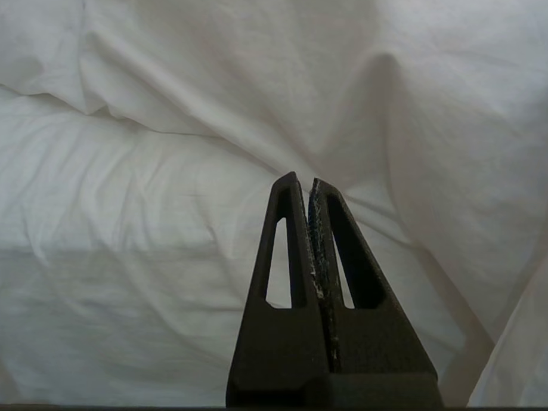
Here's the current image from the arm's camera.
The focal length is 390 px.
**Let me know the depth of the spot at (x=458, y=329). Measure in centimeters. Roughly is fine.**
28

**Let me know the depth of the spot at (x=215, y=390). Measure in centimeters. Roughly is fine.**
38

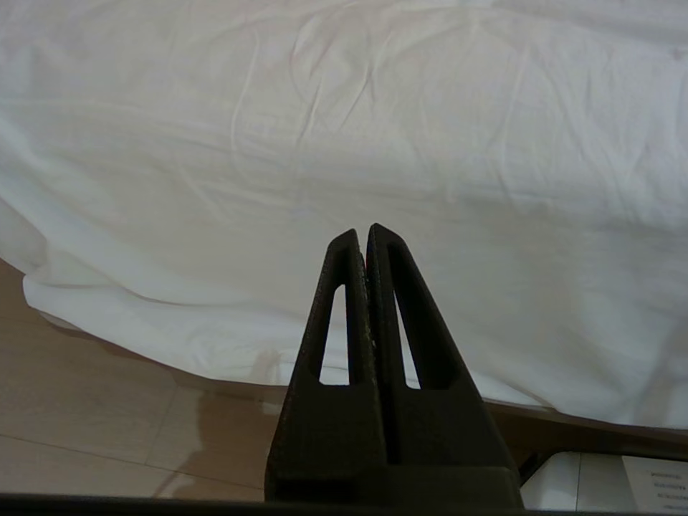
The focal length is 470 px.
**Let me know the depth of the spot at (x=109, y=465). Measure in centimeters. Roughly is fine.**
69

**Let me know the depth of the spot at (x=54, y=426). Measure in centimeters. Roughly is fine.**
72

